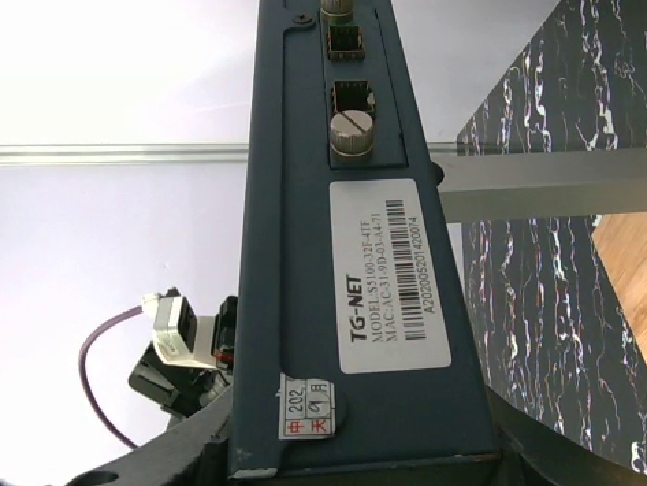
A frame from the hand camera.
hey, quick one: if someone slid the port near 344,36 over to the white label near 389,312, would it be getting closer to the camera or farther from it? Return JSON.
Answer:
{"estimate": "closer"}
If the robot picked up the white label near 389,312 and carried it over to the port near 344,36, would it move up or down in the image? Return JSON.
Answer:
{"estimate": "up"}
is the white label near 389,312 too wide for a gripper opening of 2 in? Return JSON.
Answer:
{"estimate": false}
